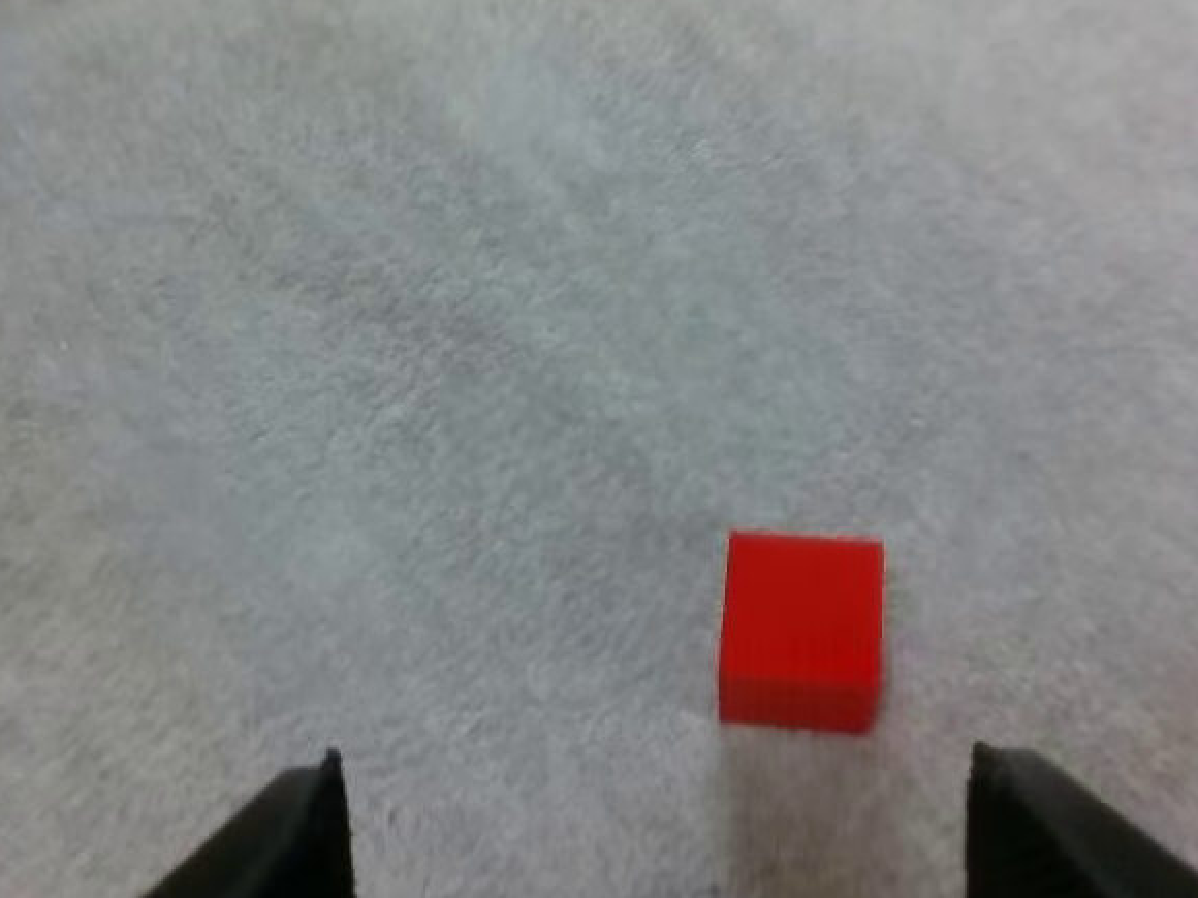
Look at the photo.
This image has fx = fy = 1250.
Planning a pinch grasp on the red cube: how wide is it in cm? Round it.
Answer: about 4 centimetres
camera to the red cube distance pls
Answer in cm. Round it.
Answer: about 30 centimetres
